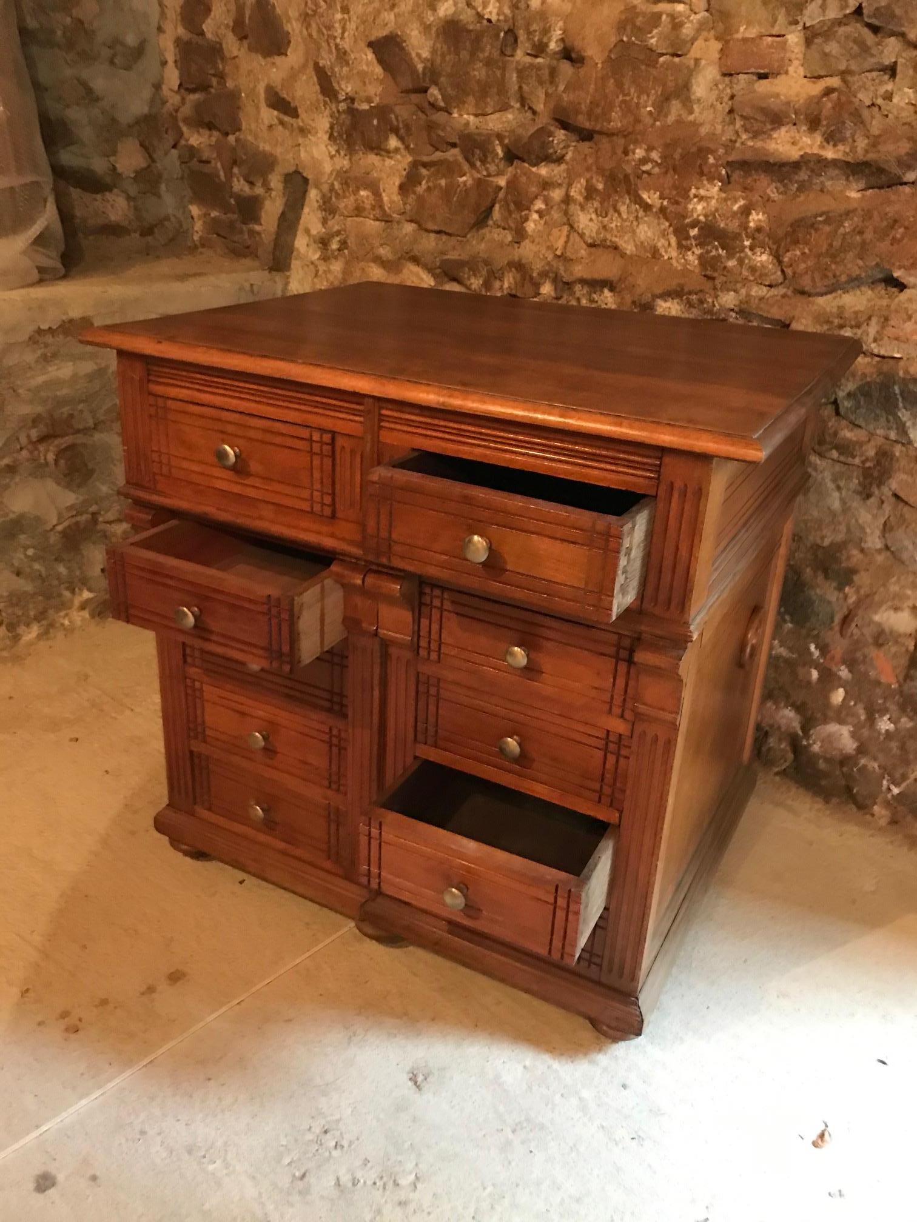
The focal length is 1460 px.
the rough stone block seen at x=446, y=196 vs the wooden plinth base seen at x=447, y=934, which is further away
The rough stone block
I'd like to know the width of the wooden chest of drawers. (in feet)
3.4 feet
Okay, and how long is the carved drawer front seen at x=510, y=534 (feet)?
1.2 feet
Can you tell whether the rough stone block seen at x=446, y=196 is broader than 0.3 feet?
Yep
